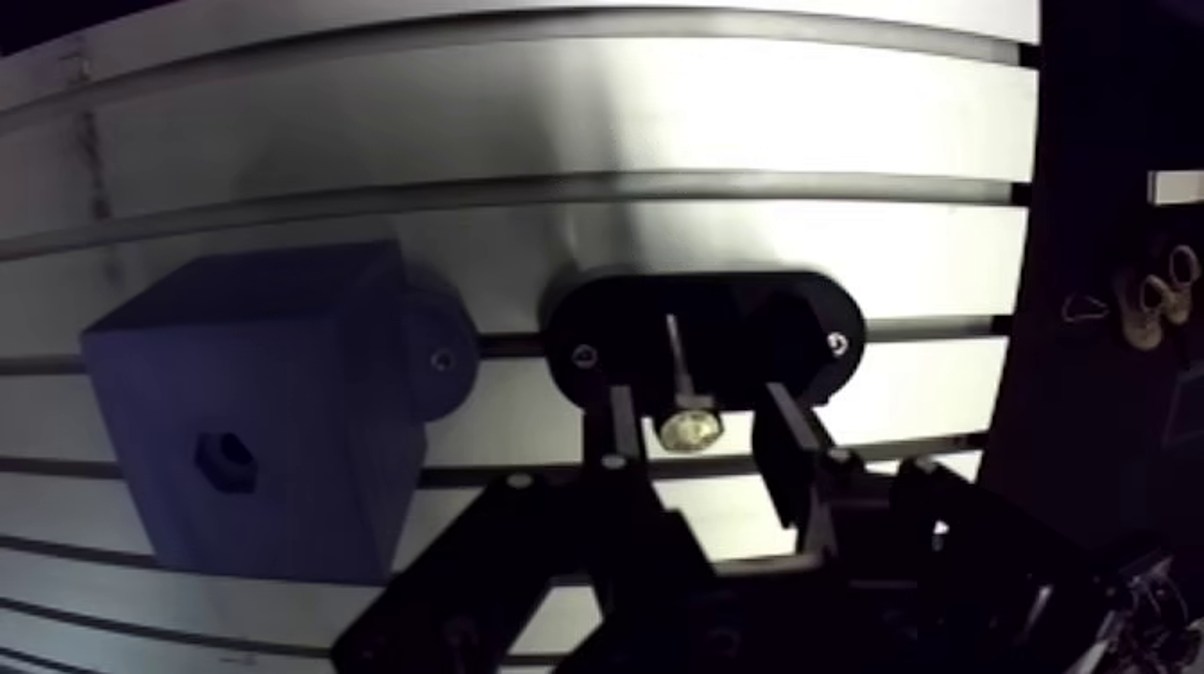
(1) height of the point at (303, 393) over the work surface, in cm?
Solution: 7.0 cm
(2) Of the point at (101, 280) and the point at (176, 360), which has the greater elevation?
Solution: the point at (176, 360)
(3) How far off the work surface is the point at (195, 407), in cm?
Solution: 7.0 cm
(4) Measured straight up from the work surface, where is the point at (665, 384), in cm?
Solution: 2.4 cm
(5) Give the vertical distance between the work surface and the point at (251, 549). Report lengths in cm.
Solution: 7.0 cm
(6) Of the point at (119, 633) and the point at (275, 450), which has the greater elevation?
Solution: the point at (275, 450)
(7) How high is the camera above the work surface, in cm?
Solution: 20.4 cm
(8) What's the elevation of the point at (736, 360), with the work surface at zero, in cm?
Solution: 2.2 cm
